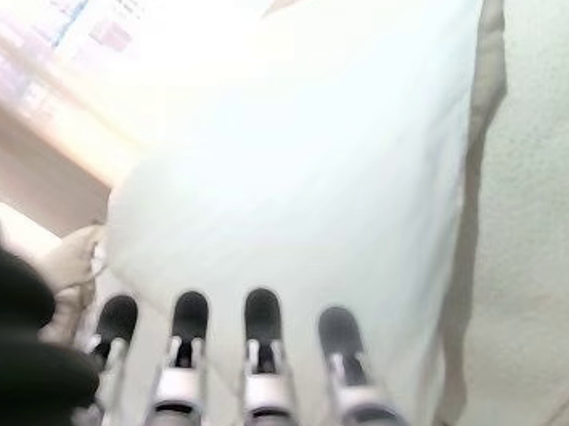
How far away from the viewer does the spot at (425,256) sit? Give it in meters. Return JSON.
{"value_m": 0.53}
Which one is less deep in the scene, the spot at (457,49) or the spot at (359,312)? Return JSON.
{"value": "spot at (359,312)"}
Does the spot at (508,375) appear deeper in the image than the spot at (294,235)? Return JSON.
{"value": false}
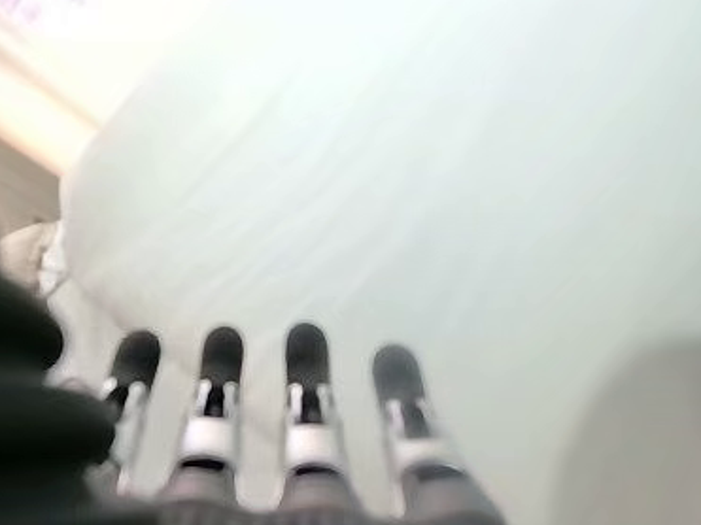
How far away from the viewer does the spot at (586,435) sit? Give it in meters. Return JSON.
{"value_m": 0.32}
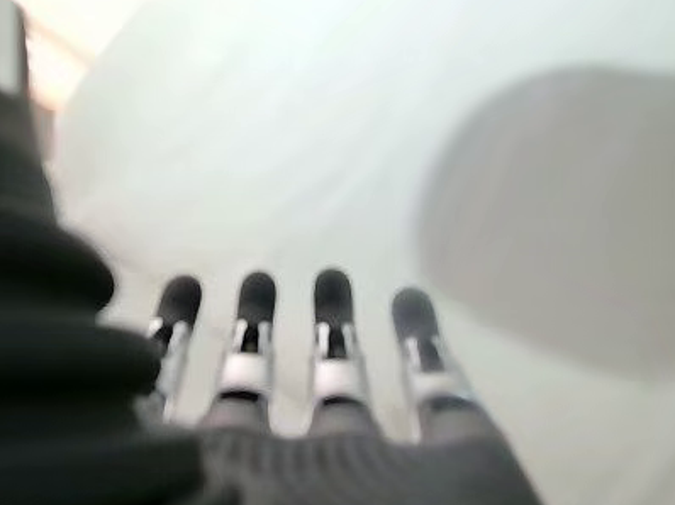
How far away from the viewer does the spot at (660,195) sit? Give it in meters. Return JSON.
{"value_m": 0.28}
